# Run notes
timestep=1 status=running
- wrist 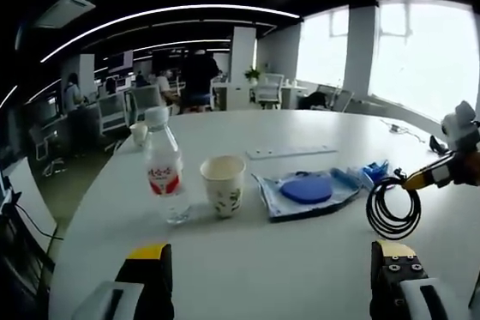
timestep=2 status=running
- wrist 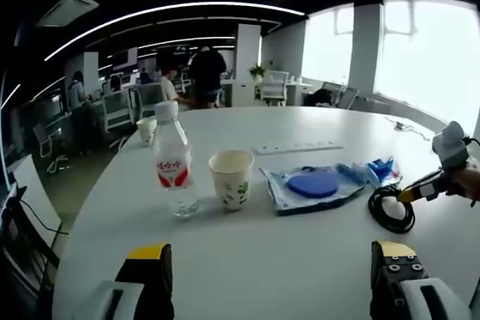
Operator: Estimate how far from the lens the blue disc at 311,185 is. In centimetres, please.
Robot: 34.5cm
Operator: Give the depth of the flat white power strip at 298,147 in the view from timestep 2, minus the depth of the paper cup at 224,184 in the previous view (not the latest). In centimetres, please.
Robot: 28.1cm
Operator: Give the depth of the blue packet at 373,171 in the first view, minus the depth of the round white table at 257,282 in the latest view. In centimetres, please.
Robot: 20.8cm
